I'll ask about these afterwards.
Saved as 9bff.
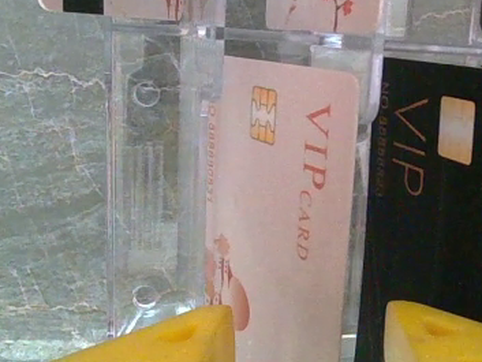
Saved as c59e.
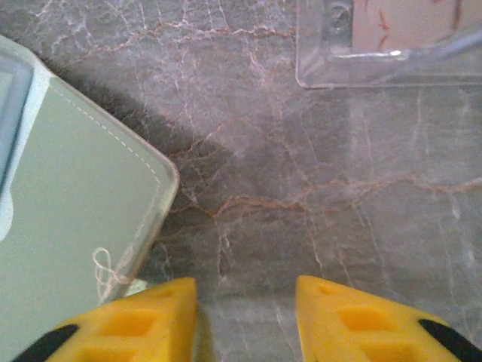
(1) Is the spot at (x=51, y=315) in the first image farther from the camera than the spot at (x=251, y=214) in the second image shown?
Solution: yes
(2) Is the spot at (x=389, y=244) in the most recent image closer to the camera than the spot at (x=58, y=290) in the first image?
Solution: yes
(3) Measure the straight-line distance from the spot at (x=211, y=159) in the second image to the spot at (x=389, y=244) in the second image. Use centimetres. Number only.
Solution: 6.4
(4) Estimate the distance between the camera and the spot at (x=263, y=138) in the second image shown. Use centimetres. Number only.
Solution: 9.5
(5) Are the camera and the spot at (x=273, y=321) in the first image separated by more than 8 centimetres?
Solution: yes
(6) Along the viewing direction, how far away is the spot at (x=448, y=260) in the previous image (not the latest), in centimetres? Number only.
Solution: 9.1
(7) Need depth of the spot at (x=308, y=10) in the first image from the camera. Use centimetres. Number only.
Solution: 10.0
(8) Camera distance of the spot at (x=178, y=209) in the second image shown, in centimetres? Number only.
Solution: 10.5
